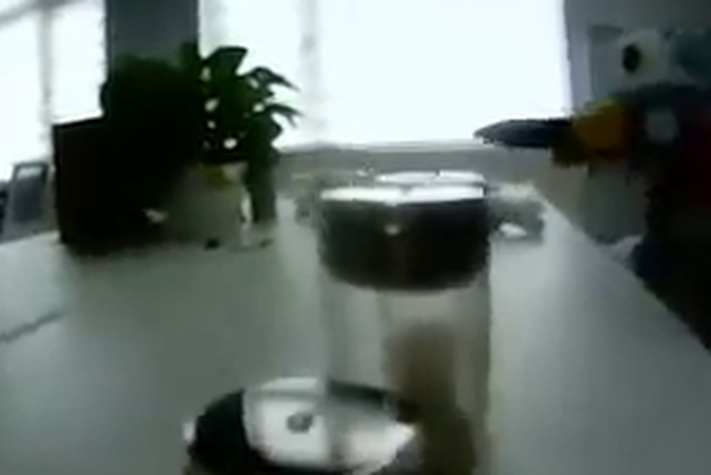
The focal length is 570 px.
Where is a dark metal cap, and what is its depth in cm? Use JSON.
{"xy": [402, 232], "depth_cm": 15.5}
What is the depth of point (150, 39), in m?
2.73
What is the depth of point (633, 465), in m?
0.21
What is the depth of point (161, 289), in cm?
63.1
